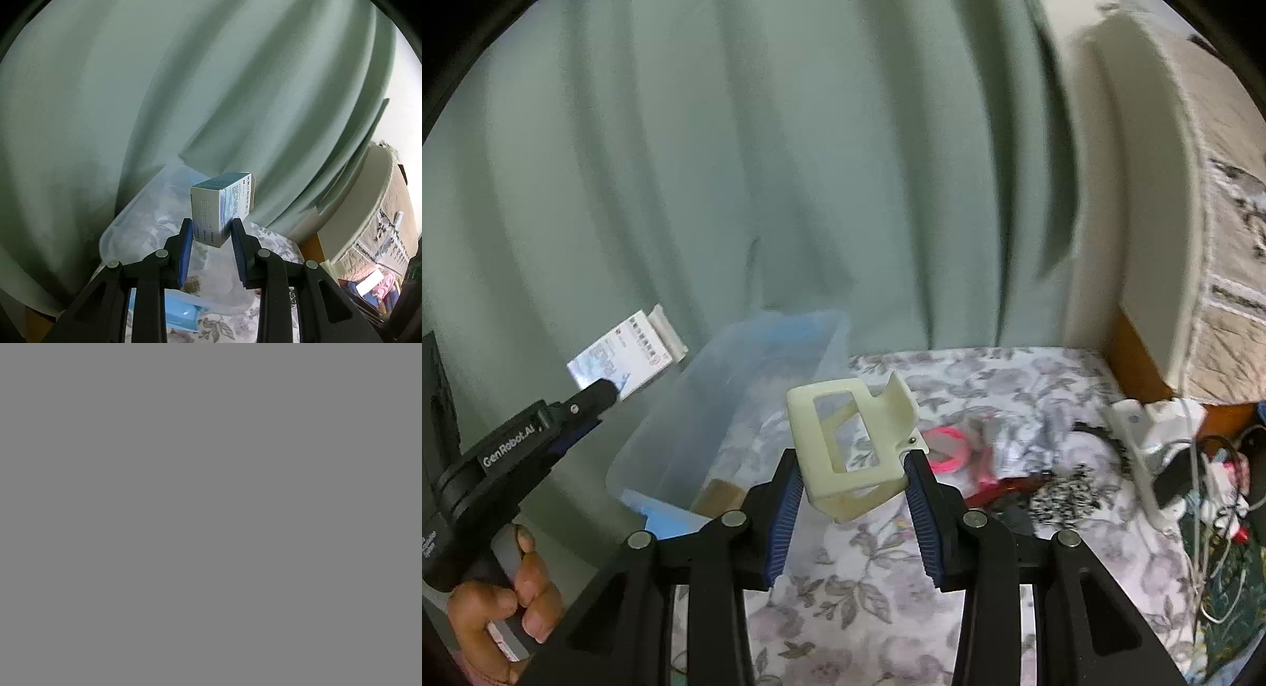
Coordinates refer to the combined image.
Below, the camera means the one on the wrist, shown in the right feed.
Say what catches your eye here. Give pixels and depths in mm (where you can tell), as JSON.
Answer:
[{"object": "floral cloth", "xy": [914, 607], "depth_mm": 246}, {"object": "container", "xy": [718, 401], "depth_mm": 443}, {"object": "green curtain", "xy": [738, 185], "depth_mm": 420}, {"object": "cream plastic bracket", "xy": [844, 437]}]

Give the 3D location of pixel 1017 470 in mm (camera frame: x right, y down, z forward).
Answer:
(165, 96, 277)

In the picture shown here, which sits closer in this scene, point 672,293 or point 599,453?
point 599,453

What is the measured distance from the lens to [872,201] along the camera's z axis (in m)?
0.405

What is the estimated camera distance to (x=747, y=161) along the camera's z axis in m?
0.385

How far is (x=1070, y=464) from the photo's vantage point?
0.317 meters

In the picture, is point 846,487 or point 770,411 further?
point 770,411

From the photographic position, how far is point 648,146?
312 millimetres

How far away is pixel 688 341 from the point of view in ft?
1.791

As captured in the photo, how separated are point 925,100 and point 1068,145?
7.42 inches

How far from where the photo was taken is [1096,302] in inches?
15.99

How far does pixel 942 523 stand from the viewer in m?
0.077

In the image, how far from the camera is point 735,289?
0.505 m

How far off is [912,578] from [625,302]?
50.9 cm

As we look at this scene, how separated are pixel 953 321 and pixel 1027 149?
28.7 centimetres

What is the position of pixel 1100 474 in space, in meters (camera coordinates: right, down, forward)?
(0.303, 0.124, 0.289)

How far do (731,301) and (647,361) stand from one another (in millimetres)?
340
